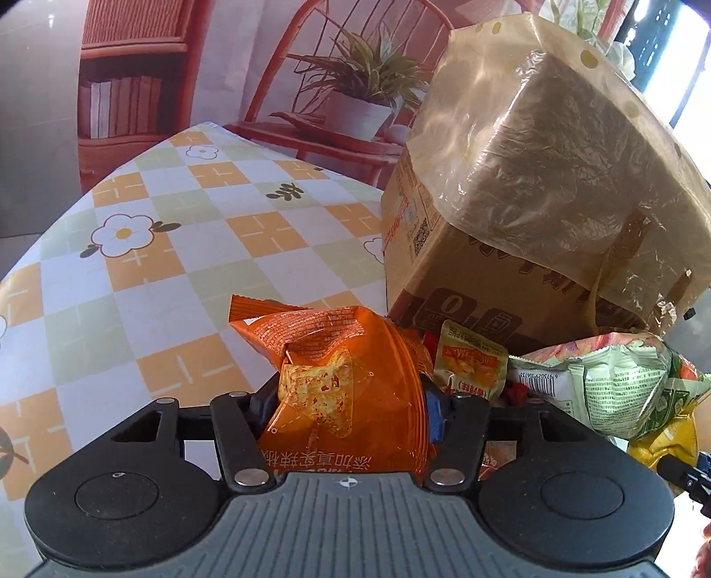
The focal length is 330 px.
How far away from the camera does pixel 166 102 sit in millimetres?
405

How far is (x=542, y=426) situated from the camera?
81mm

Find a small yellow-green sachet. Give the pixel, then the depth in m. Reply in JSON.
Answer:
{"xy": [471, 365], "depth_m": 0.216}

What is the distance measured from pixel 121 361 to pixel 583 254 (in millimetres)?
294

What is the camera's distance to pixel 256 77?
455 millimetres

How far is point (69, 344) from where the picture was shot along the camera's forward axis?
0.484 ft

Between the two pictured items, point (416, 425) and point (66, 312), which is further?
point (66, 312)

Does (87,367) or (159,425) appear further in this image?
(87,367)

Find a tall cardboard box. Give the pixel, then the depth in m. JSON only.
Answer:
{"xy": [511, 200], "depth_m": 0.165}

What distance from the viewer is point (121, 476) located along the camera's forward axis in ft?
0.167

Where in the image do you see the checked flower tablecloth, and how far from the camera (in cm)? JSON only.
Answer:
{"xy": [178, 267], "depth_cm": 21.9}

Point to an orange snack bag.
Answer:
(338, 378)

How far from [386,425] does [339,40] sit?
23.49 inches

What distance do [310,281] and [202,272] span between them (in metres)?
0.083

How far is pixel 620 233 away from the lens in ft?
0.536

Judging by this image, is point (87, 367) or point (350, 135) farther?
point (350, 135)

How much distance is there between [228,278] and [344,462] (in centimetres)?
17.0

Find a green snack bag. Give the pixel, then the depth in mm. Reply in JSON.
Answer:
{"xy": [613, 387], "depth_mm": 151}

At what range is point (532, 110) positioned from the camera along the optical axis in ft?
0.425

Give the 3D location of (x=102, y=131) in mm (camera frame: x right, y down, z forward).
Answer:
(-404, -277, 379)

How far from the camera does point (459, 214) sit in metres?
0.179

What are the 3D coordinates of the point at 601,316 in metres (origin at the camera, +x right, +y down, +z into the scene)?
(0.208, 0.013, 0.217)
